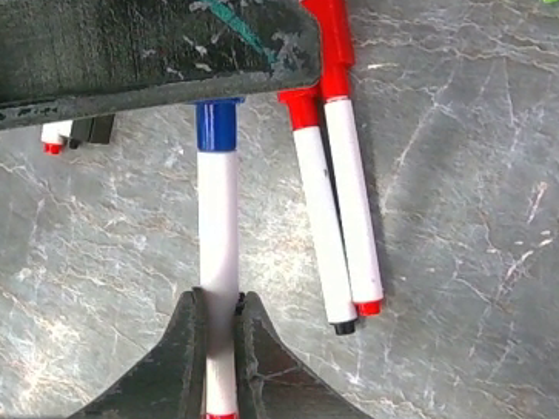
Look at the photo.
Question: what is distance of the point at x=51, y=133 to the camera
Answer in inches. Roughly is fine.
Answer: 10 inches.

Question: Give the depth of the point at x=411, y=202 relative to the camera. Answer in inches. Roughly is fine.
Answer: 8 inches.

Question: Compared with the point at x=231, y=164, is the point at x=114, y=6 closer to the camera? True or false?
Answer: True.

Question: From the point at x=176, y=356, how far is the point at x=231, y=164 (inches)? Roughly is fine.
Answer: 2 inches.

